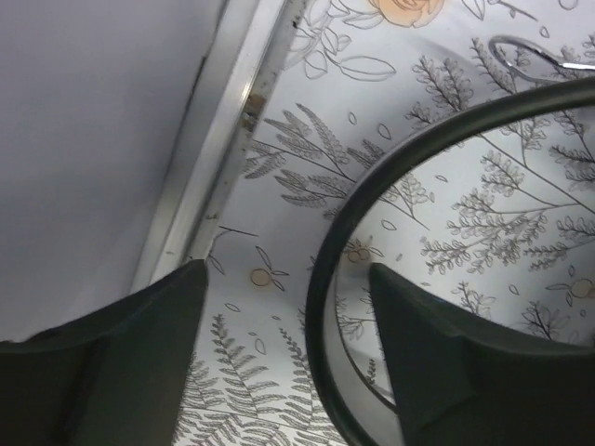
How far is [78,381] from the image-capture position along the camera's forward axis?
64 millimetres

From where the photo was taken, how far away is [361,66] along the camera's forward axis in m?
0.133

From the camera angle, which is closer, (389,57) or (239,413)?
(389,57)

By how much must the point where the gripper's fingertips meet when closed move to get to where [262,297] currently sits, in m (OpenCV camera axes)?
(-0.011, 0.013, 0.009)

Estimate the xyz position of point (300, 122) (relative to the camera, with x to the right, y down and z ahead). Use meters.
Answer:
(0.004, -0.040, 0.139)

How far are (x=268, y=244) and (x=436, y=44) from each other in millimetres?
98

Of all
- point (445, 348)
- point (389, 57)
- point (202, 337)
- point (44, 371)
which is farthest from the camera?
point (202, 337)

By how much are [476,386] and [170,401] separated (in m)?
0.088

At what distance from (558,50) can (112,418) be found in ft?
0.579

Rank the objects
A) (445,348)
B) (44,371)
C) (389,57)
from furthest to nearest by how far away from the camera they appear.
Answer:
(389,57), (445,348), (44,371)

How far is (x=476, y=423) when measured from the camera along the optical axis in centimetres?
6.8

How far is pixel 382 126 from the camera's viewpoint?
0.138m

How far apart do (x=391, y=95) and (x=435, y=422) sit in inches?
4.22

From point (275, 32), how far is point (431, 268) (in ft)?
0.365

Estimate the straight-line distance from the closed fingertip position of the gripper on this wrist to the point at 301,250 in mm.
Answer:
10

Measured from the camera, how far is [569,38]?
127 mm

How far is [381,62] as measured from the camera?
0.132 meters

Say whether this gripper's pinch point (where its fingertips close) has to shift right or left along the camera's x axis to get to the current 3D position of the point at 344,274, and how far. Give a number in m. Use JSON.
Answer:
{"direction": "right", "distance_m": 0.024}

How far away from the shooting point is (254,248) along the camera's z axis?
15.3cm

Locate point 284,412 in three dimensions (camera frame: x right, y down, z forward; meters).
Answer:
(-0.003, 0.088, 0.172)

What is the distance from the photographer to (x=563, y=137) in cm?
13.6

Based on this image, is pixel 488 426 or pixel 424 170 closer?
pixel 488 426

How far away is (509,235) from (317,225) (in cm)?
7.7

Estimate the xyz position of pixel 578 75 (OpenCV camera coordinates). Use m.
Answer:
(0.104, -0.054, 0.130)

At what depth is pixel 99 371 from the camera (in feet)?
0.232

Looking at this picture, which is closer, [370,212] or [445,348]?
[445,348]

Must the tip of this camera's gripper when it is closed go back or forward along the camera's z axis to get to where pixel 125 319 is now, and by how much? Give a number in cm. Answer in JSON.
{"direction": "back", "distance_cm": 6.1}
